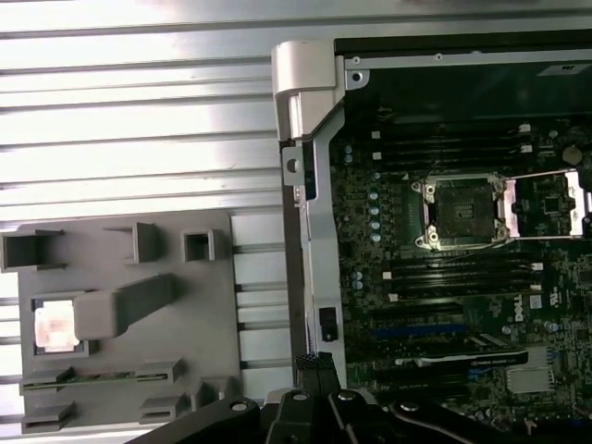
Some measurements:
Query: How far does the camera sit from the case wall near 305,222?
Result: 23.4 cm
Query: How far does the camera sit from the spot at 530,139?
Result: 35.5 cm
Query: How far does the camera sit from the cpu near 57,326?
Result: 35.4 cm
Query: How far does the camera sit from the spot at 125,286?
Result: 27.3 cm
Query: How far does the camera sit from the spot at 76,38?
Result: 38.6 cm
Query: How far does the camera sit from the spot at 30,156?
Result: 38.1 cm
